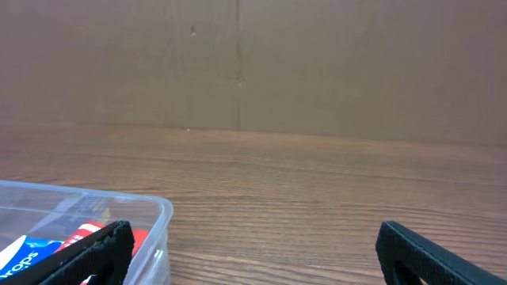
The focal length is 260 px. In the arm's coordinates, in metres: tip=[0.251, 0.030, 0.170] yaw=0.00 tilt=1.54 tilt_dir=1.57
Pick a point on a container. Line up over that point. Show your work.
Container: at (44, 210)
Where the gripper would land: below the picture
Gap right in the picture ≈ -0.228 m
Gap up in the picture ≈ 0.146 m
Picture right, in the arm's axes = (cos(yaw), sin(yaw)) = (cos(0.00), sin(0.00)) = (1.000, 0.000)
Picture up, in the arm's axes = (-sin(yaw), cos(yaw)) = (0.000, 1.000)
Move = gap right × picture right + gap up × picture up = -0.228 × (1.000, 0.000) + 0.146 × (0.000, 1.000) = (-0.228, 0.146) m
Target = tip + move = (0.251, 0.030) + (-0.228, 0.146) = (0.023, 0.176) m
Distance to move = √((-0.228)² + 0.146²) = 0.271 m
Lined up before the move (within 0.02 m)? 0.271 ≥ 0.02, so no
